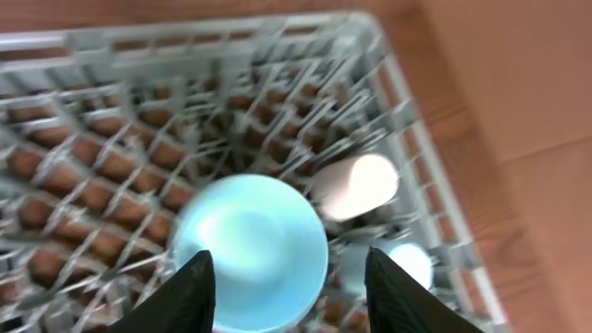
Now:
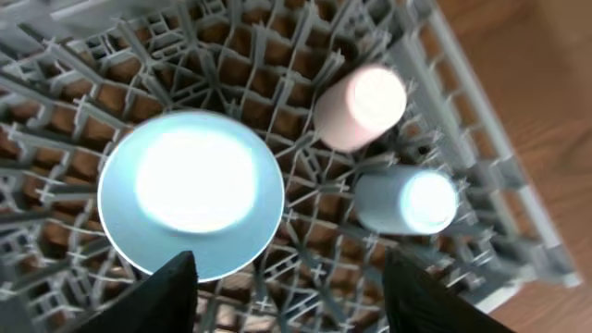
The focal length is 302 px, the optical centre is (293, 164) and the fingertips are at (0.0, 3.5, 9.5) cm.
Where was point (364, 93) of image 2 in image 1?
[362, 174]
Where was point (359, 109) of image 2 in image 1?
[355, 186]
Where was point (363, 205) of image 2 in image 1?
[349, 270]
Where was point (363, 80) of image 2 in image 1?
[364, 164]
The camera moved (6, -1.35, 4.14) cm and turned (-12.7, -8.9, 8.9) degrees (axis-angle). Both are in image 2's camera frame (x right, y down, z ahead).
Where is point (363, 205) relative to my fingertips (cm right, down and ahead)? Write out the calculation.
Same point in image 1: (349, 270)
Lens distortion: small
Without the rotation = (349, 270) rotated by (12.7, 8.9, -8.9) degrees = (406, 189)
Shift in x = 406 - 363 = 43 px
Pixels from centre = 406 - 293 = 113 px
Depth = (focal length * move right - pixels from centre * move ahead) / shift = (302 * 6 - 113 * 4.14) / 43 = (1812 - 467.82) / 43 = 1344.18 / 43 = 31.3 cm
Right of the camera = (x - centre x) * depth / focal length = (363 - 293) * 31.3 / 302 = 7.3 cm
Down from the camera = (y - centre y) * depth / focal length = (205 - 164) * 31.3 / 302 = 4.2 cm
From the fingertips = (right, down, depth) - fingertips = (7.3, 4.2, 31.3) - (0.0, 3.5, 9.5) = (7.3, 0.7, 21.8) cm
Between the fingers? no
